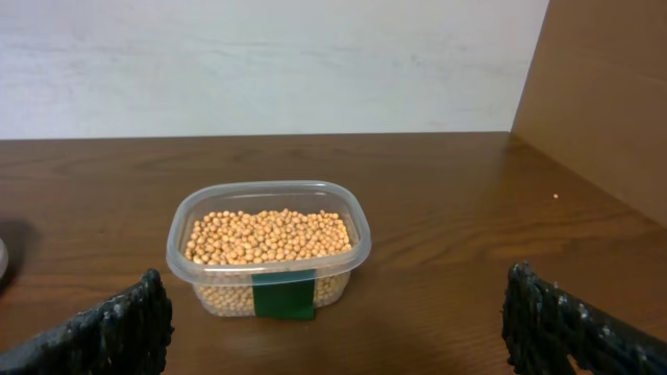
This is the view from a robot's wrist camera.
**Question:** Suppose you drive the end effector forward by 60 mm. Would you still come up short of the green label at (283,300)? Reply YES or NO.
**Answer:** YES

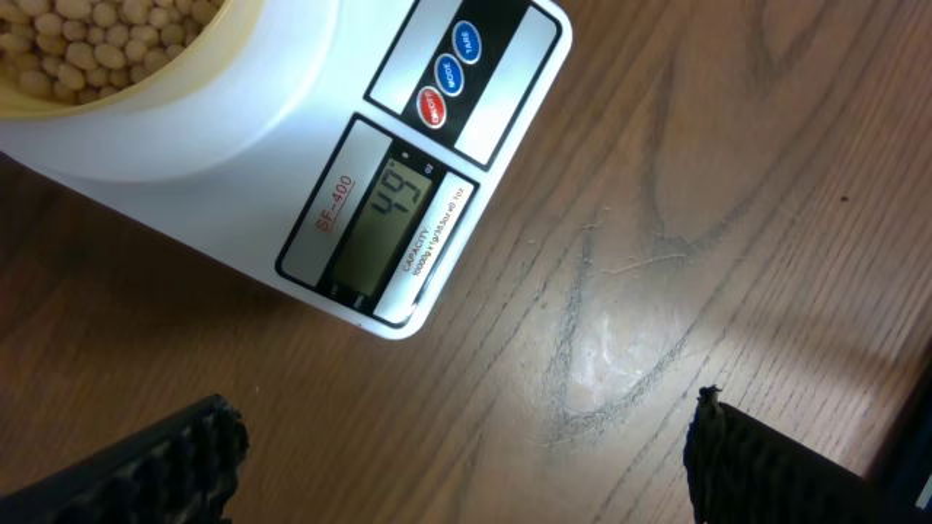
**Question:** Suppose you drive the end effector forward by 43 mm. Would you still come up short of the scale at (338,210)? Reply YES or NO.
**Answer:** YES

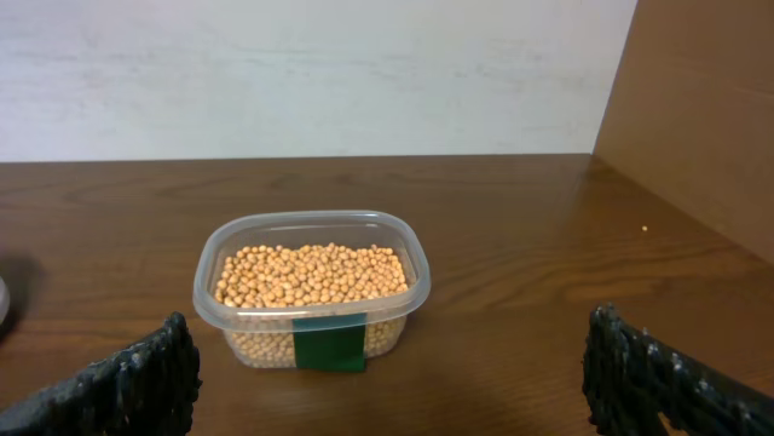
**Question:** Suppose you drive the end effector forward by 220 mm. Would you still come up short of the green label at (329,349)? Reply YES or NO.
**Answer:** NO

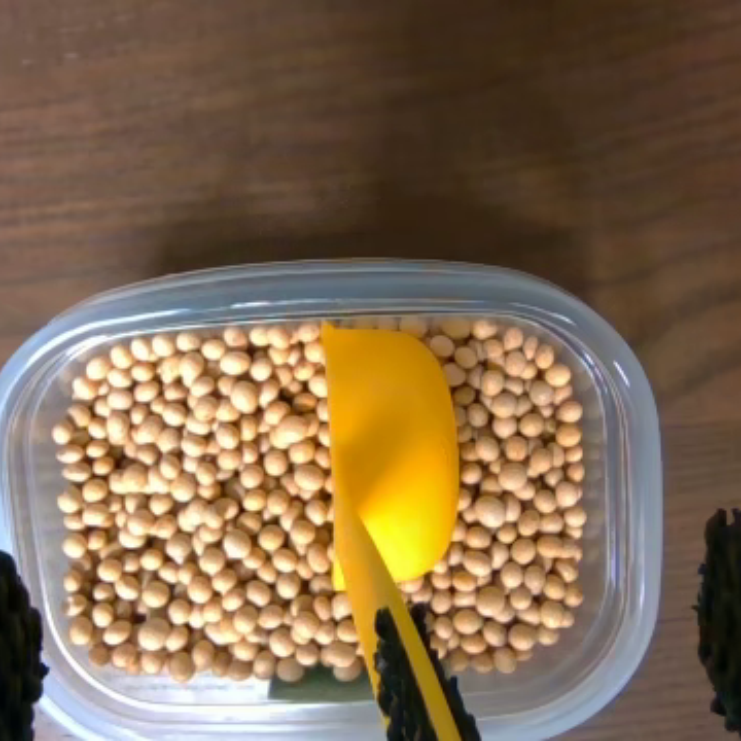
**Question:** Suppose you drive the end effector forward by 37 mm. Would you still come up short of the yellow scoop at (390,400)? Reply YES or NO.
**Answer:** YES

